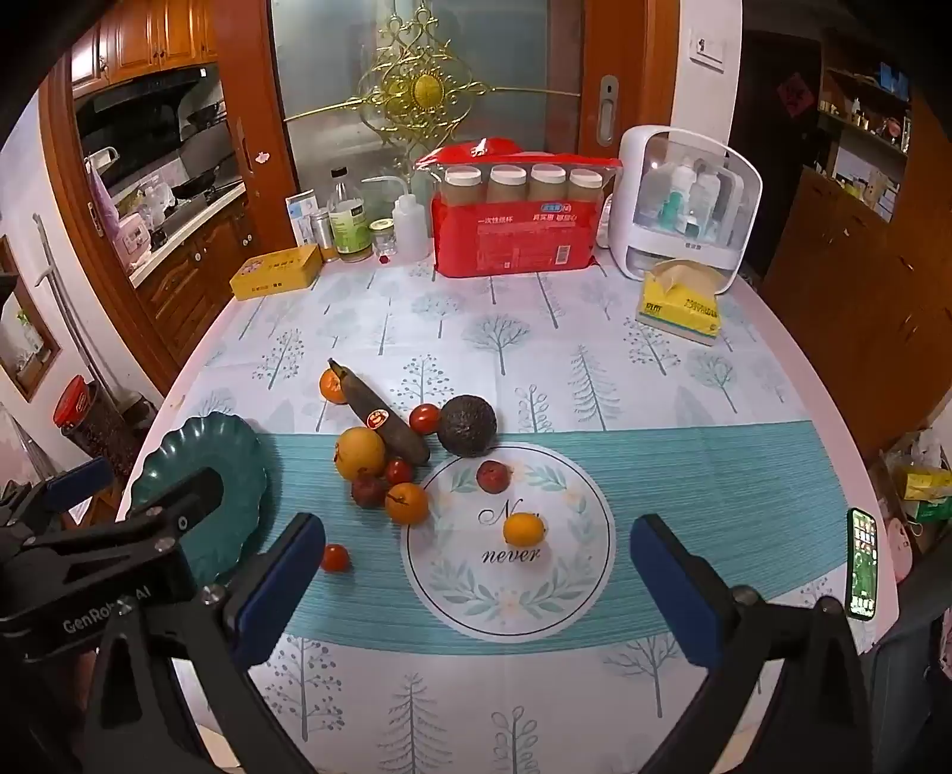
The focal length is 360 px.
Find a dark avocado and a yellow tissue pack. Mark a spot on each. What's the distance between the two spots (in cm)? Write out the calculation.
Dark avocado: at (467, 420), depth ~ 34.2 cm
Yellow tissue pack: at (285, 270), depth ~ 57.8 cm
Offset across the image ~ 44.4 cm
Depth offset = 57.8 - 34.2 = 23.6 cm
Straight-line distance = sqrt(offset across the image**2 + depth offset**2) = sqrt(44.4**2 + 23.6**2) = 50.3 cm
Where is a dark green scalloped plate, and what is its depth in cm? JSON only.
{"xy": [223, 442], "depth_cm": 37.6}
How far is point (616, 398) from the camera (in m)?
0.426
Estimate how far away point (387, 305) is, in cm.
55.7
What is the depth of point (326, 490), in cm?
35.4
